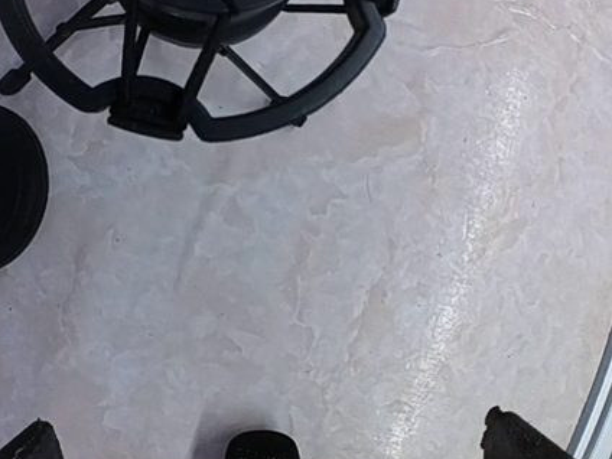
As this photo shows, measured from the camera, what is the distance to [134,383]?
0.286 meters

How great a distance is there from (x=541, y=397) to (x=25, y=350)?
0.342 metres

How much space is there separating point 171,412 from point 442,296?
180 mm

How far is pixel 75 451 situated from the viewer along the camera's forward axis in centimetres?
28.0

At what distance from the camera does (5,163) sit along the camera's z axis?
0.266 meters

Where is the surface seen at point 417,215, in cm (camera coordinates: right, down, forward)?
(6.9, -0.8, 30.9)

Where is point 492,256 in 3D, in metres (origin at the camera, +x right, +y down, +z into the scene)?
(0.121, 0.018, 0.315)

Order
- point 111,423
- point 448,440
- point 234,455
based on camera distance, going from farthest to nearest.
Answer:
point 448,440
point 111,423
point 234,455

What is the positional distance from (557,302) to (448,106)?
0.501 feet

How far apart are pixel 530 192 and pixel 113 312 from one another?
0.906ft

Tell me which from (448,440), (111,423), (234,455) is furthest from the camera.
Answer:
(448,440)

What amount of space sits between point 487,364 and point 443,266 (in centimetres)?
7.3

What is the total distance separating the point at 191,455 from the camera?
0.948ft

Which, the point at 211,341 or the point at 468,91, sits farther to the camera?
the point at 468,91

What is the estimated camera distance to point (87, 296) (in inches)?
11.19

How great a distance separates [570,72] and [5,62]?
394 millimetres

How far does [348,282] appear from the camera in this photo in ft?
0.995

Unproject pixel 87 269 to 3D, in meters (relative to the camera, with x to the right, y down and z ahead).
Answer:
(-0.130, 0.025, 0.285)

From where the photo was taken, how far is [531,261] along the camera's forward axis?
318mm

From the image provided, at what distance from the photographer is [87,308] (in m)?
0.284

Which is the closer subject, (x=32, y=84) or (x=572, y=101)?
(x=32, y=84)

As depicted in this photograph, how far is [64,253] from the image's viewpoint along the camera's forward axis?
0.283m

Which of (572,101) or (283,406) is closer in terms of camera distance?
(283,406)
